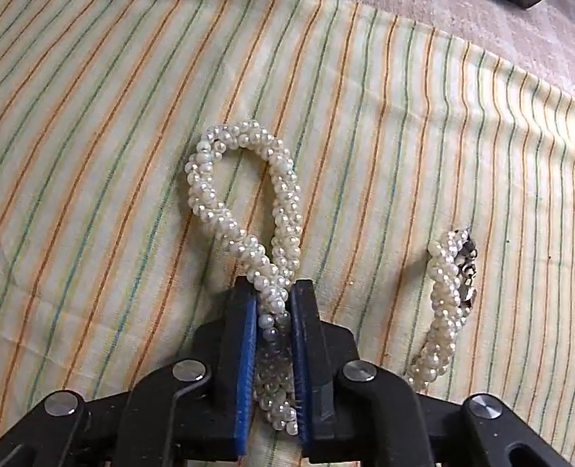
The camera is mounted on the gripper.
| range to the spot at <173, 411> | 70 millimetres |
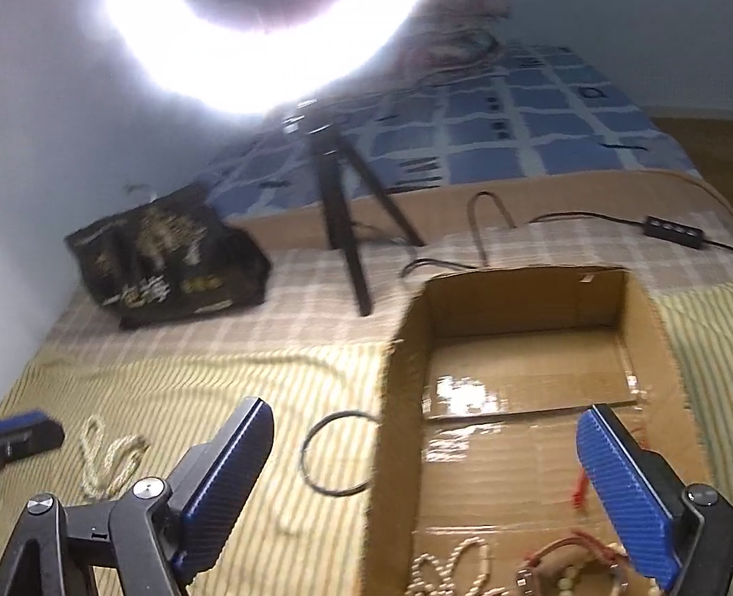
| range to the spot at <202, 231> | 413 millimetres |
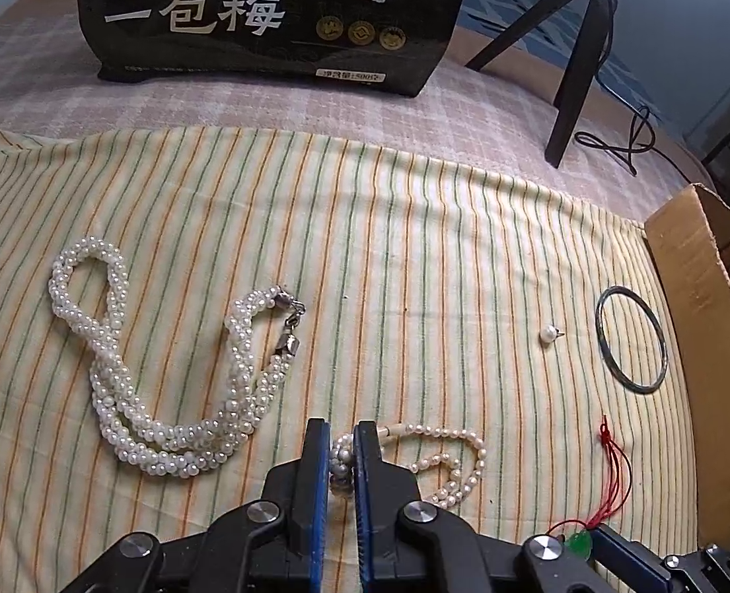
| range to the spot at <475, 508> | 142 millimetres |
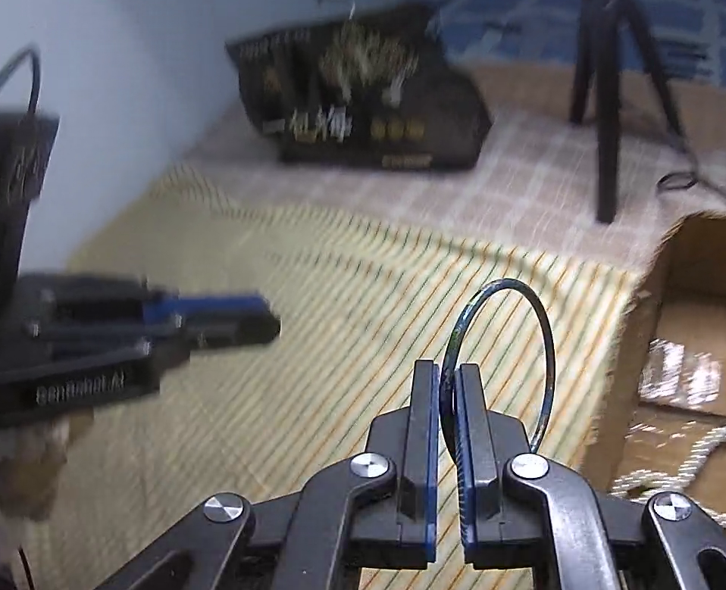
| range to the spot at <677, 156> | 303 millimetres |
